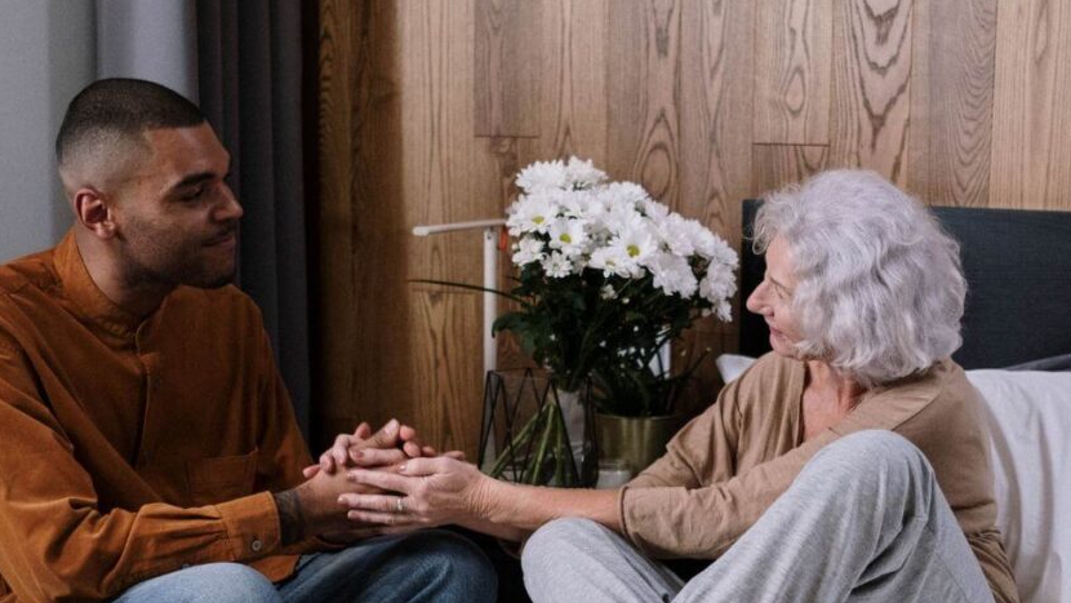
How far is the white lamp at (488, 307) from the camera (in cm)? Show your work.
Endpoints: (420, 224), (494, 370)
Physical size ≈ 29.0 cm
Size in pixels = sqrt((494 - 420)^2 + (370 - 224)^2) = 164 px
Focal length ≈ 1440 px
Distance = focal length * physical size / size in pixels = 1440 * 29.0 / 164 = 254.6 cm
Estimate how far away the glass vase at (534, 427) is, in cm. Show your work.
Endpoints: (533, 368), (533, 485)
Physical size ≈ 18.8 cm
Size in pixels = 485 - 368 = 117 px
Distance = focal length * physical size / size in pixels = 1440 * 18.8 / 117 = 231.4 cm
